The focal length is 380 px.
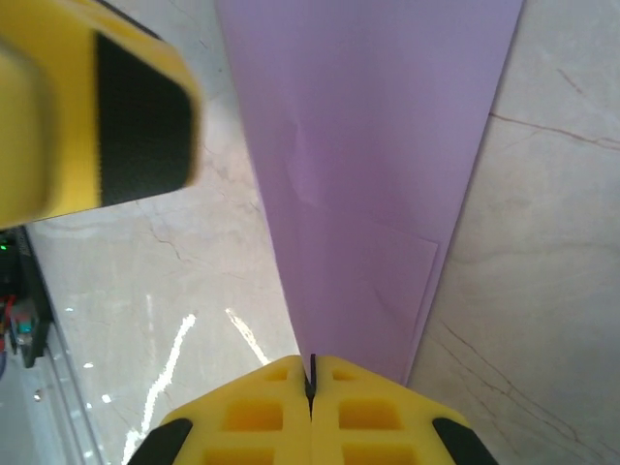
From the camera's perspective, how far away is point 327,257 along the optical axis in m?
0.114

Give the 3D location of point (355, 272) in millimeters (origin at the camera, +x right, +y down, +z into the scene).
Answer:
(14, 11, 107)

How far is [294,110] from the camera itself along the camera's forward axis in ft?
0.404

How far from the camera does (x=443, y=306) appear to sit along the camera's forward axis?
9.0cm

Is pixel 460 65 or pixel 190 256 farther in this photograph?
pixel 190 256

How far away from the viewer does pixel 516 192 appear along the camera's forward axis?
79 mm

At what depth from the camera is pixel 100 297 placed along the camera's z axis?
0.238 m

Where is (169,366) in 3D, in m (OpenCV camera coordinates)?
(-0.064, 0.063, 0.179)

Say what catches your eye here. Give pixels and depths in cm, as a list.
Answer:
- folded lavender paper (378, 145): 10.2 cm

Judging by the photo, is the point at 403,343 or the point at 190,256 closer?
the point at 403,343

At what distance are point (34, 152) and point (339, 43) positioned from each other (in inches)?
3.70

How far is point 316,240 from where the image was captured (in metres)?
0.117

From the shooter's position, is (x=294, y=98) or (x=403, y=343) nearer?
(x=403, y=343)

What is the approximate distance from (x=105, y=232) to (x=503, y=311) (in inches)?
8.82

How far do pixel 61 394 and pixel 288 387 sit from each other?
0.299m

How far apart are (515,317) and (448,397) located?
2.6cm

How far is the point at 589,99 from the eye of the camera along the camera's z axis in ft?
0.233

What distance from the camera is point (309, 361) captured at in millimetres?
85
